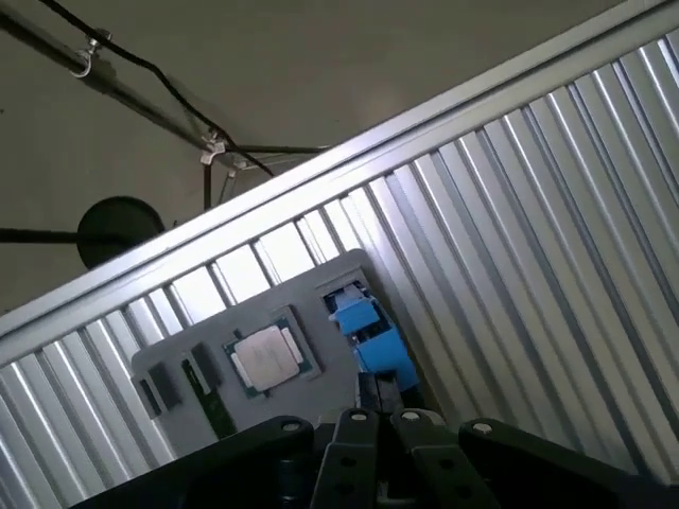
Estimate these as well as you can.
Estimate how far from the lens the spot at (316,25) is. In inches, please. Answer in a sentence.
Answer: The spot at (316,25) appears at a camera distance of 44.6 inches.
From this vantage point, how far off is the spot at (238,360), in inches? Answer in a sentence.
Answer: From where the picture was taken, the spot at (238,360) is about 12.6 inches away.
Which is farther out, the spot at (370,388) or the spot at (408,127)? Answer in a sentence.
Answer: Between the spot at (370,388) and the spot at (408,127), the object deeper in the scene is the spot at (408,127).
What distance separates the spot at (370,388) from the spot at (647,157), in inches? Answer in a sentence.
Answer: Measured point to point, the spot at (370,388) and the spot at (647,157) are 12.6 inches apart.
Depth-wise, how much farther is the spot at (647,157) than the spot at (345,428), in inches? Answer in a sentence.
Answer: Subtracting the depth of the spot at (345,428) from that of the spot at (647,157) gives 8.7 inches.
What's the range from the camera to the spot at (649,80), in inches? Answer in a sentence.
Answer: The spot at (649,80) sits 13.0 inches from the camera.
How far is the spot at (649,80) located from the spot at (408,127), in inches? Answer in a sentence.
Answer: The spot at (408,127) lies at a distance from the spot at (649,80) of about 7.7 inches.
